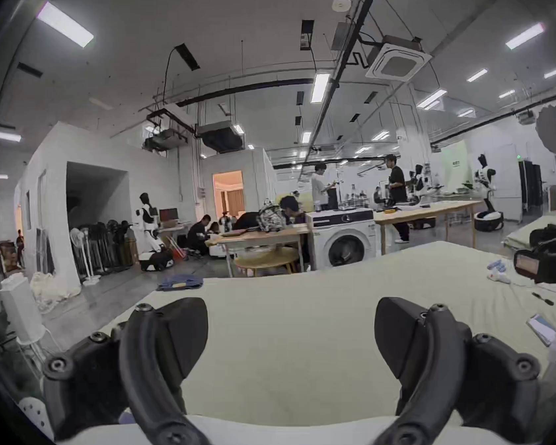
Q: Tell me which of the spot at (326, 332) and the spot at (168, 160) is more distant from the lens.
A: the spot at (168, 160)
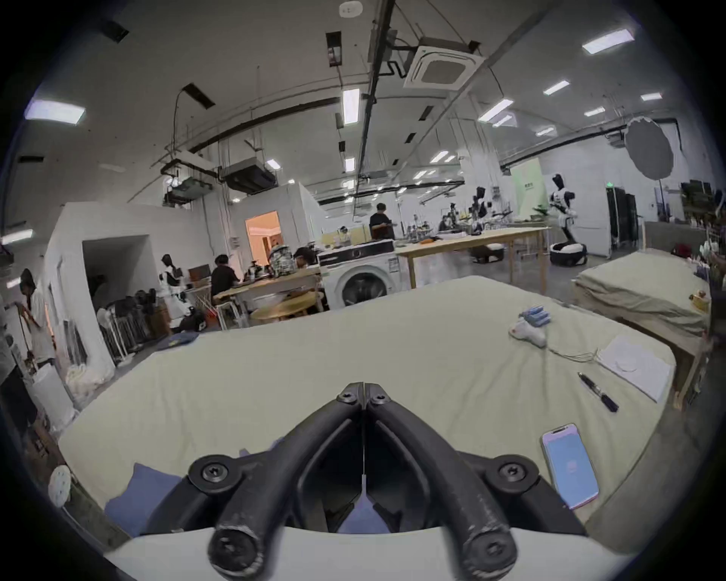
Q: Tell me which of the spot at (251, 415) and the spot at (212, 216) is more distant from the lens.
A: the spot at (212, 216)
